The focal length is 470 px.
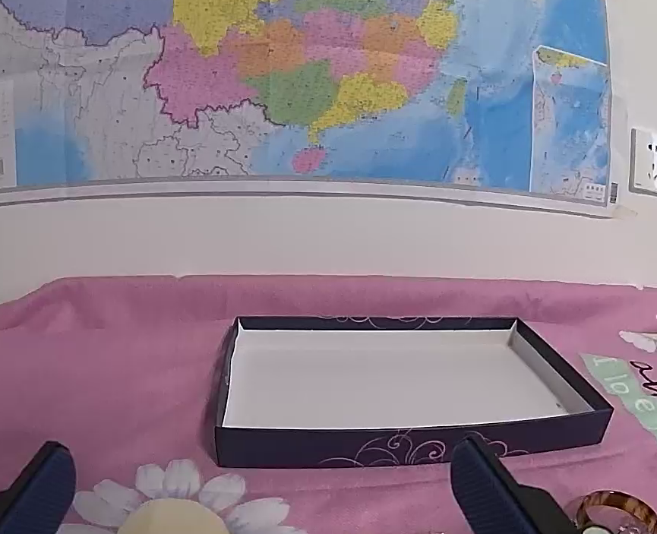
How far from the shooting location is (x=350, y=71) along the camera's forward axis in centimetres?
49.2

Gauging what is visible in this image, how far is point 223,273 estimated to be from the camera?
1.758ft

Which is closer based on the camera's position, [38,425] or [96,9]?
[38,425]

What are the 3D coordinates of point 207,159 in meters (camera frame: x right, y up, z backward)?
(-0.132, 0.122, -0.501)

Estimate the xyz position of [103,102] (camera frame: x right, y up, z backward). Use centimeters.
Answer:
(-25.0, 19.5, -47.0)

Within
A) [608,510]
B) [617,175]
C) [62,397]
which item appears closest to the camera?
[608,510]

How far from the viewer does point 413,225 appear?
547 mm

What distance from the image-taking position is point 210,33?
464 millimetres

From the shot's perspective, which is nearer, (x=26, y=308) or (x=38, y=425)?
(x=38, y=425)

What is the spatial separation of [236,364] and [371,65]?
0.35 m

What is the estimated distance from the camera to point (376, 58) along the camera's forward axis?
0.49 m

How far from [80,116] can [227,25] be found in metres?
0.20

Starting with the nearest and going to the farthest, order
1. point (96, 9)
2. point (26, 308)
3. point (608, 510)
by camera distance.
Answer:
point (608, 510), point (96, 9), point (26, 308)

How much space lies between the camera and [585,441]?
303 millimetres

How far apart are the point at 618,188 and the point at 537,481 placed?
0.47 m

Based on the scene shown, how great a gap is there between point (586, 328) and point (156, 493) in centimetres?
51.1

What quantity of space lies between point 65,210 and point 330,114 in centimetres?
33.1

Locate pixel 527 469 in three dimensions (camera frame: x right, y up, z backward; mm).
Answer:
(143, -134, -283)

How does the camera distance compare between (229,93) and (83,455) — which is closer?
(83,455)

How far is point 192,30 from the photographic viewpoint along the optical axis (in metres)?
0.46

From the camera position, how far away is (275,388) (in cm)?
37.4

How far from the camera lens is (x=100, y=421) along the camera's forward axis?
0.998 ft

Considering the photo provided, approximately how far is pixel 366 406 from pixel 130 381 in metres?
0.20
